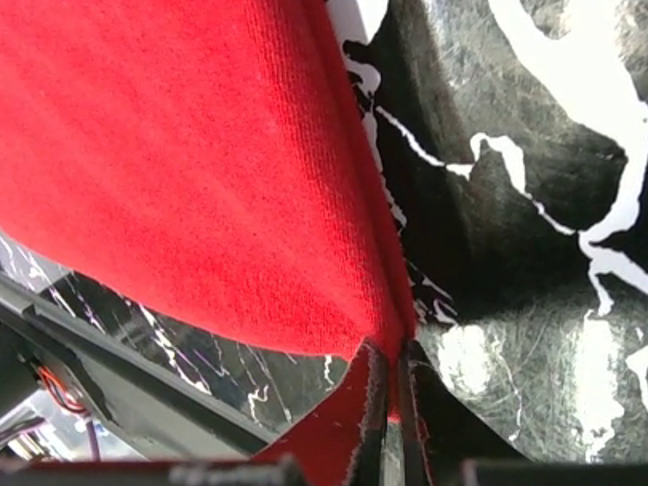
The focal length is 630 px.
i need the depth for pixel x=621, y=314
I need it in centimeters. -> around 10.8 centimeters
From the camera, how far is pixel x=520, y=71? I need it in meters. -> around 0.095 meters
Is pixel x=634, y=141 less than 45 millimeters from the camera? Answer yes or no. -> no
